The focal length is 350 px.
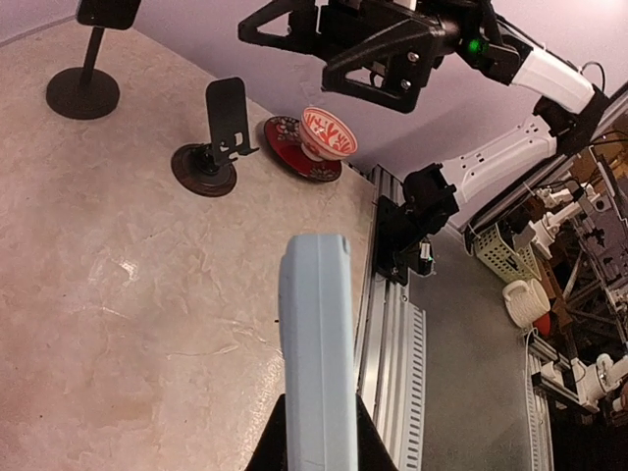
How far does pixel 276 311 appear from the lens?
386 mm

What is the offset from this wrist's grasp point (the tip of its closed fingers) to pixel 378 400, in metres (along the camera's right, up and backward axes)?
(0.076, -0.151, -0.293)

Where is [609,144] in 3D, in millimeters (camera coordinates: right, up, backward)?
(630, 195, -535)

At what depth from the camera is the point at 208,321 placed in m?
0.33

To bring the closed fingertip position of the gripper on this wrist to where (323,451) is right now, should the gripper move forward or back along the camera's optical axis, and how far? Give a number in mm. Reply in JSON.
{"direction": "back", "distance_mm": 44}

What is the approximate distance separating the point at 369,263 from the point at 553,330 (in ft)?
9.84

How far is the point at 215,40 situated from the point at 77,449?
71.4cm

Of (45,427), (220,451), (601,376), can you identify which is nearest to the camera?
(45,427)

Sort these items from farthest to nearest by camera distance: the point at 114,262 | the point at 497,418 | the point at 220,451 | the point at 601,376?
1. the point at 601,376
2. the point at 497,418
3. the point at 114,262
4. the point at 220,451

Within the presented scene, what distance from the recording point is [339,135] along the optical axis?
2.056ft

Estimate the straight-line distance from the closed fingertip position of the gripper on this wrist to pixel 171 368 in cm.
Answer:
23.8

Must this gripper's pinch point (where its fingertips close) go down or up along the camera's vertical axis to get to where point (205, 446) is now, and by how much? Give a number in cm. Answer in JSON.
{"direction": "down", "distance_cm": 13.3}

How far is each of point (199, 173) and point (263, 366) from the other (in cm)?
25.3

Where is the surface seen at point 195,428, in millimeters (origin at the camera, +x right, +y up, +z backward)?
(-105, -169, -260)

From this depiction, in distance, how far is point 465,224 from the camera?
2.665 ft

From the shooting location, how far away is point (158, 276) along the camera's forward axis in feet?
1.07

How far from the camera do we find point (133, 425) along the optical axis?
23.1 cm

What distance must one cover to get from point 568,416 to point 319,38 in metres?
1.07

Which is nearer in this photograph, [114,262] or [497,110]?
[114,262]

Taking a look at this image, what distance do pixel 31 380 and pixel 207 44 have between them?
0.67 meters

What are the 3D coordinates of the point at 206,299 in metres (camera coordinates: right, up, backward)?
(-0.112, -0.066, -0.344)

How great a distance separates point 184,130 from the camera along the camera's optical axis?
47.1 cm

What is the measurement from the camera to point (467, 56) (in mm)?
293

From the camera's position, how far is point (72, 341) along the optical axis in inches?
9.38

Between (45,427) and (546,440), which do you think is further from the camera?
(546,440)

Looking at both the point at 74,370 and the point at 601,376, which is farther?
the point at 601,376

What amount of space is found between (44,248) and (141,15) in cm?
60.0
